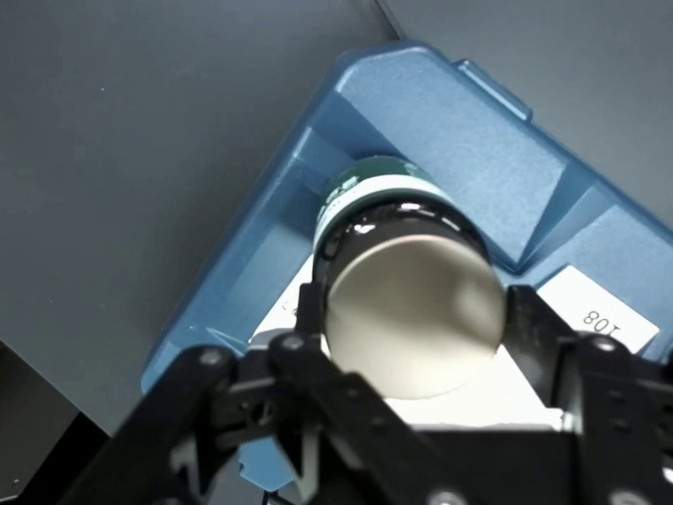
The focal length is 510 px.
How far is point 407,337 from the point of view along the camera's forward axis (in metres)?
0.16

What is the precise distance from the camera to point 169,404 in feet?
0.32

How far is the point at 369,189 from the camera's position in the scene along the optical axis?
0.642 feet

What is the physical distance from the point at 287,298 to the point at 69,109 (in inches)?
7.85

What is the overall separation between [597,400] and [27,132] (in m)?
0.38

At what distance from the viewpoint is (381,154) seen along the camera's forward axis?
25.6 cm

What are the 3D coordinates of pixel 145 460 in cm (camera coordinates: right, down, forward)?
(-3.1, 3.4, 8.3)

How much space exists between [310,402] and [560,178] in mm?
208

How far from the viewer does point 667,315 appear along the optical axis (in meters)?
0.28

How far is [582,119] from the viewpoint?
0.33 metres

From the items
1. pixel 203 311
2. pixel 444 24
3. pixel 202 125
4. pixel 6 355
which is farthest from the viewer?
pixel 6 355

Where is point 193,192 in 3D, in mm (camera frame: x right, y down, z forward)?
(-100, -42, 357)

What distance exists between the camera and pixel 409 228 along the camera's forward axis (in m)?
0.16

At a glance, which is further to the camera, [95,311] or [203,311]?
[95,311]

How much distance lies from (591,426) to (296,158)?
197 millimetres

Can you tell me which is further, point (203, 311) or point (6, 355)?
point (6, 355)

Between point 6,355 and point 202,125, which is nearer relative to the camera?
point 202,125

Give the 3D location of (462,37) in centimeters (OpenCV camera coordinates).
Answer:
(7.6, -13.1, 31.5)

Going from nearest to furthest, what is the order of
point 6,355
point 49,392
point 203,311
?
point 203,311, point 49,392, point 6,355

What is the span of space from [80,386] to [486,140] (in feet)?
1.21

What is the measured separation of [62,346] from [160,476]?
0.38m

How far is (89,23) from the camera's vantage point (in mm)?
320

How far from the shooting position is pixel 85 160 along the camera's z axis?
0.35 metres
